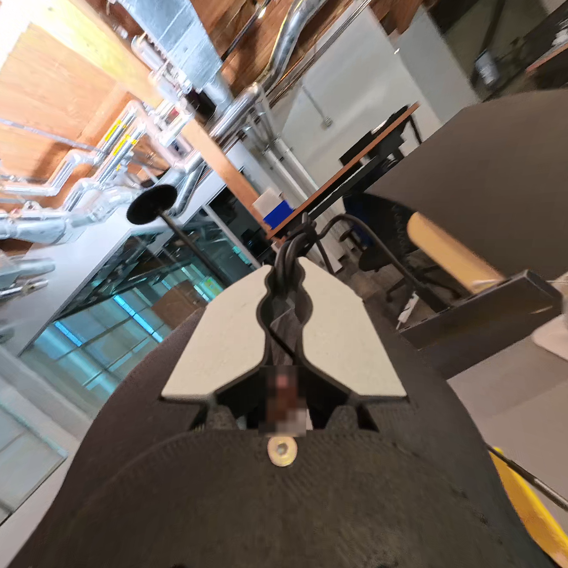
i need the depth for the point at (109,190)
around 2.6 m
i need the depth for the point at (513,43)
around 4.8 m
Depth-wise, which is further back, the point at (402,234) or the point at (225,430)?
the point at (402,234)
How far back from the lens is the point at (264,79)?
around 3.0 m
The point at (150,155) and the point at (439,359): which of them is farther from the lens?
the point at (150,155)
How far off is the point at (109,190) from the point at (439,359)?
around 3.3 m
